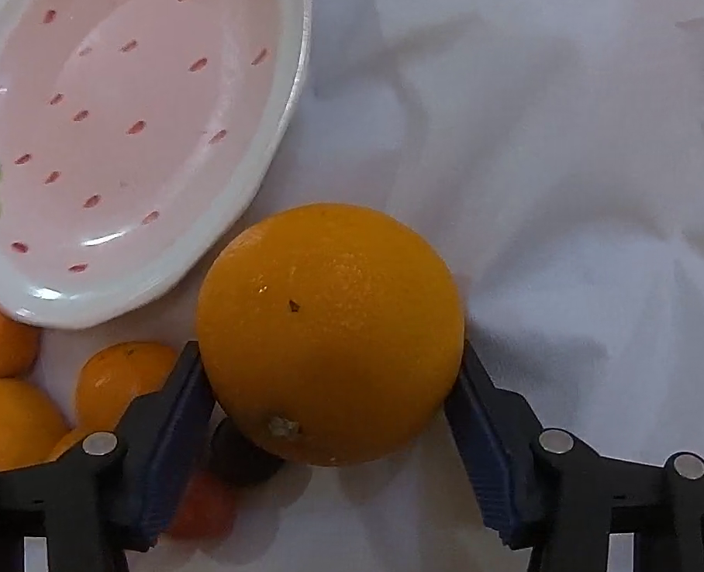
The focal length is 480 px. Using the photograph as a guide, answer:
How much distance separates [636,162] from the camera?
0.116m

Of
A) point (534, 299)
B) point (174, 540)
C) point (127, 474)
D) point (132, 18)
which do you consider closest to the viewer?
point (127, 474)

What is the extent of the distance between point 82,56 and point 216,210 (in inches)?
5.22

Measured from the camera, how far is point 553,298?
118 mm

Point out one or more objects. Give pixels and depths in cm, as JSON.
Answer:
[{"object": "white printed cloth", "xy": [619, 101], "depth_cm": 11.5}, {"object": "large orange", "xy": [332, 326], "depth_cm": 9.6}]

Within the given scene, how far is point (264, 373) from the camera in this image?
98 millimetres

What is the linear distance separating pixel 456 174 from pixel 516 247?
26mm

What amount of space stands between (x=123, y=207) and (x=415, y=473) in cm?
14.5

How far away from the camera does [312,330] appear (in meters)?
0.096

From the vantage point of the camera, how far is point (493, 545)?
0.112 meters

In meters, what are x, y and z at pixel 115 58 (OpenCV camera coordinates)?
(-0.108, -0.101, 0.180)

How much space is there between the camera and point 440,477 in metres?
0.124

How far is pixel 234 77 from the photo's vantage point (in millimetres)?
163

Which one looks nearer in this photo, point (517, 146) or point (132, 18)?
point (517, 146)

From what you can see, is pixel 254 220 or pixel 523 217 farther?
pixel 254 220

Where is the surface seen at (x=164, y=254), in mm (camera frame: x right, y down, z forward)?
(-60, -9, 146)

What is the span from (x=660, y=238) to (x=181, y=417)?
132 mm

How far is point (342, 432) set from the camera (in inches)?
3.97
